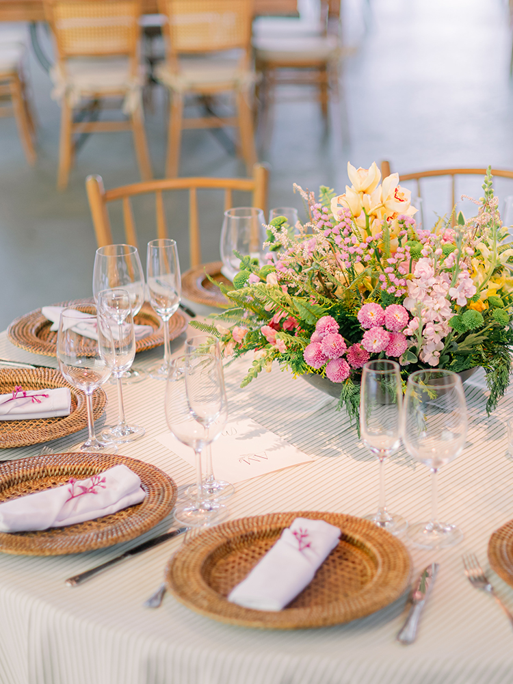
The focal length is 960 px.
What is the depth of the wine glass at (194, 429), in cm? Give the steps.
Edge pixels: (194, 352), (197, 527)
Physical span parallel to the image plane ≈ 22.9 cm
Apparent span = √((197 - 194)² + (527 - 352)²) = 175 px
Distance = focal length · physical span / apparent span = 960 · 22.9 / 175 = 125.6 cm
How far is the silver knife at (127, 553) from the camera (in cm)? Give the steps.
Edge pixels: (67, 584), (187, 527)
Physical span parallel to the image plane ≈ 16.7 cm
Apparent span = √((187 - 67)² + (584 - 527)²) = 133 px
Distance = focal length · physical span / apparent span = 960 · 16.7 / 133 = 120.5 cm
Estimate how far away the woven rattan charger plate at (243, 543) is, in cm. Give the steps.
Edge pixels: (166, 569), (411, 569)
Physical span parallel to the image plane ≈ 29.5 cm
Apparent span = 411 - 166 = 245 px
Distance = focal length · physical span / apparent span = 960 · 29.5 / 245 = 115.6 cm
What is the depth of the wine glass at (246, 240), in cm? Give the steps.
Edge pixels: (232, 207), (232, 279)
Physical span parallel to the image plane ≈ 14.6 cm
Apparent span = 279 - 207 = 72 px
Distance = focal length · physical span / apparent span = 960 · 14.6 / 72 = 194.7 cm
